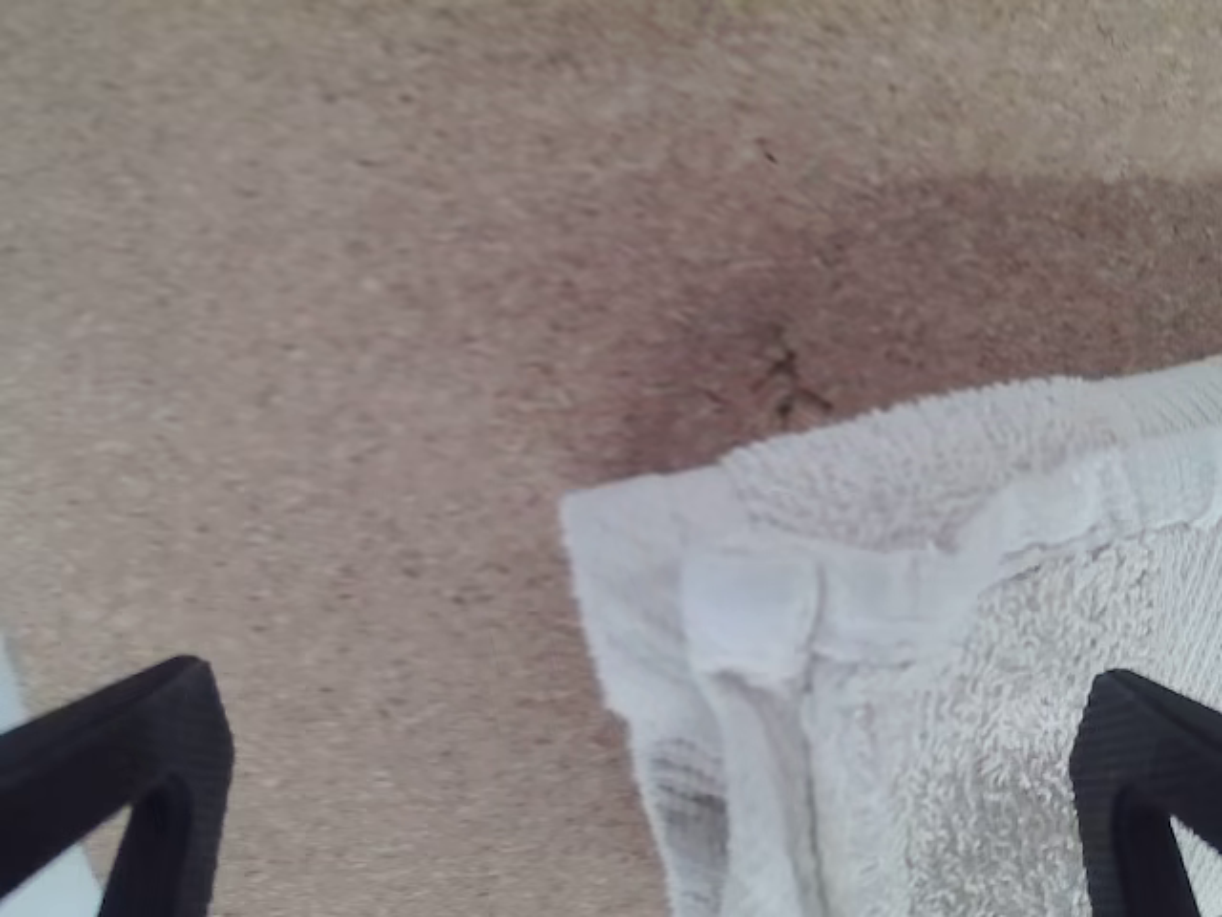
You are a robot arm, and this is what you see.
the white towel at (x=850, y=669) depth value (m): 0.131
